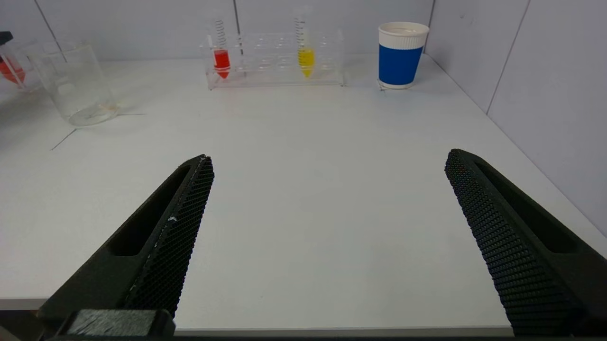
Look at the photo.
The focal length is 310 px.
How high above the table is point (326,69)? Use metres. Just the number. 0.022
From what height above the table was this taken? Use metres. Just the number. 0.219
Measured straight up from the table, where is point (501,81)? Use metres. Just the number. 0.052
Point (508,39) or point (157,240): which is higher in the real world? point (157,240)
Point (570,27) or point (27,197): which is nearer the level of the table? point (27,197)
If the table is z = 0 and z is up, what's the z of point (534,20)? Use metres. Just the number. 0.132
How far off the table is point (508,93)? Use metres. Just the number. 0.046
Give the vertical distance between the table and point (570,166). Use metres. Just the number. 0.025
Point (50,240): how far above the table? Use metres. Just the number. 0.000
